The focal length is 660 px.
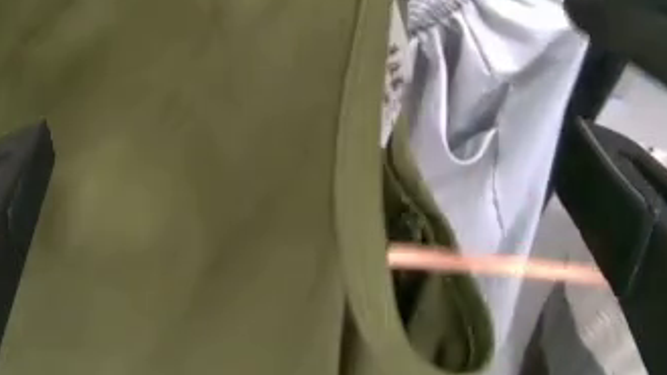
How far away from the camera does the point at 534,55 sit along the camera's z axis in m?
0.445

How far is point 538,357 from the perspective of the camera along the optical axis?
1.144 metres

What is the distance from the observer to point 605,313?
906mm

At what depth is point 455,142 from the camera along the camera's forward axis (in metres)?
0.515

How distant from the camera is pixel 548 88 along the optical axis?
0.471m

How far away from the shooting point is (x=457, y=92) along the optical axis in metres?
0.469

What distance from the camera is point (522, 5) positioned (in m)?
0.422

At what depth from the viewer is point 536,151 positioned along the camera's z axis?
1.674 ft

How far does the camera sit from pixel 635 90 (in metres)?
1.785
